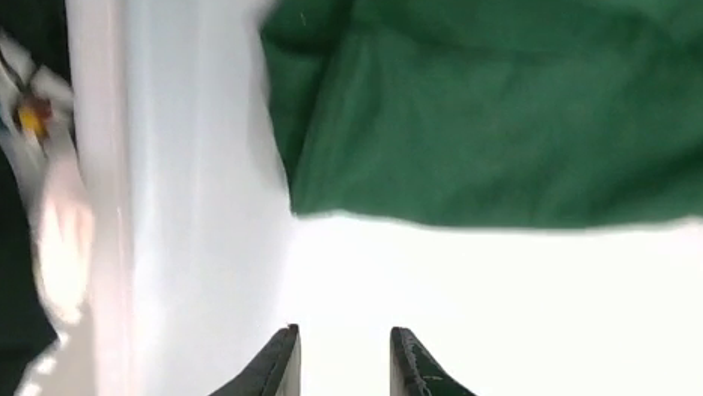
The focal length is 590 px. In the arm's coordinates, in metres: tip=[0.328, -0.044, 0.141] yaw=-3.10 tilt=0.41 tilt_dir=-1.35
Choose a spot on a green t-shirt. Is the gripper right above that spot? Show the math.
Green t-shirt: pixel (556, 56)
Going straight down, the gripper lands at: (364, 198)
Gap right in the image: about 0.073 m
Gap up in the image: about 0.053 m
Image right, in the arm's axes = (cos(yaw), sin(yaw)) = (cos(-3.10), sin(-3.10)) = (-0.999, -0.042)
Image up, in the arm's axes = (-sin(yaw), cos(yaw)) = (0.042, -0.999)
Move = gap right * image right + gap up * image up = 0.073 * (-0.999, -0.042) + 0.053 * (0.042, -0.999) = (-0.071, -0.056) m
Target = tip + move = (0.328, -0.044) + (-0.071, -0.056) = (0.257, -0.100) m
Length of the move = sqrt((-0.071)^2 + (-0.056)^2) = 0.090 m
Lined up (within 0.02 m)? 0.090 >= 0.02, so no
